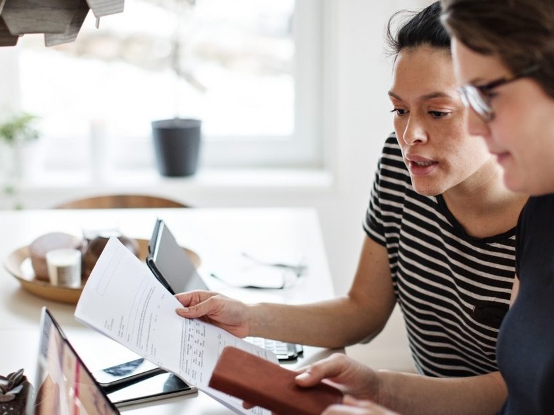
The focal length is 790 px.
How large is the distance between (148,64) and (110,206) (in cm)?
75

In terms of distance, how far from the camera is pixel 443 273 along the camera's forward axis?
1.43 metres

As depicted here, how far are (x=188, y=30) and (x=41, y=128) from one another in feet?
2.11

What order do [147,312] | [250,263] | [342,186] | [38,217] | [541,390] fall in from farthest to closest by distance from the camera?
[342,186] > [38,217] > [250,263] > [147,312] > [541,390]

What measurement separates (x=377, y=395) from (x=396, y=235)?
44 centimetres

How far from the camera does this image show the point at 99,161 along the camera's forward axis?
275cm

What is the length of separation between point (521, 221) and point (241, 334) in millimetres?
502

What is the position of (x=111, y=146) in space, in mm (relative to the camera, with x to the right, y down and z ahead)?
(-597, -220, 2862)

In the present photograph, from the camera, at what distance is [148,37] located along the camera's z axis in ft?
9.44

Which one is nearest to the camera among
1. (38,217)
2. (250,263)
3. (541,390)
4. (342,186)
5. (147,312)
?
(541,390)

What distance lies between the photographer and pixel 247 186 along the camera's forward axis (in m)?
2.76

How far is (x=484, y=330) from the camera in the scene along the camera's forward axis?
1346 millimetres

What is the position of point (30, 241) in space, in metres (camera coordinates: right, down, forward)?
(-0.61, 0.08, 1.97)

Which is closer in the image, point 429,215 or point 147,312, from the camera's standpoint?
point 147,312

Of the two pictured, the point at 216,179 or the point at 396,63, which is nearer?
the point at 396,63

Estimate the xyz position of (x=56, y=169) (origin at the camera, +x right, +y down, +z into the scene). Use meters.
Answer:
(-0.83, -0.14, 2.97)

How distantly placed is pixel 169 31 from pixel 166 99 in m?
0.25

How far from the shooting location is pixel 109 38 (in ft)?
9.46

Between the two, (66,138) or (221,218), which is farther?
(66,138)

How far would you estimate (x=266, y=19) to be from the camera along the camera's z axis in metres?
2.89

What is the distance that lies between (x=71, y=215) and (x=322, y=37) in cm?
116

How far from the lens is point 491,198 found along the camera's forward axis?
1329mm

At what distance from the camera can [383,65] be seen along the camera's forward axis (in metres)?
2.59
